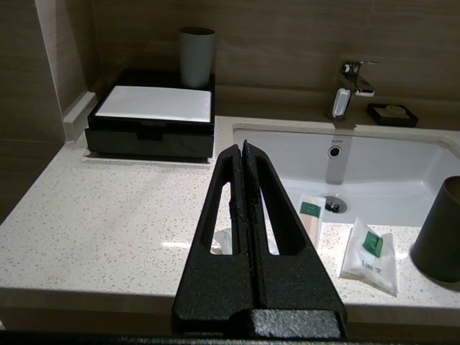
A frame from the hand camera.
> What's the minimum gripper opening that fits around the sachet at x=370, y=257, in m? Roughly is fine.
approximately 0.06 meters
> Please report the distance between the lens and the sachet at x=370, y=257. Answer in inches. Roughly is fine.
approximately 15 inches
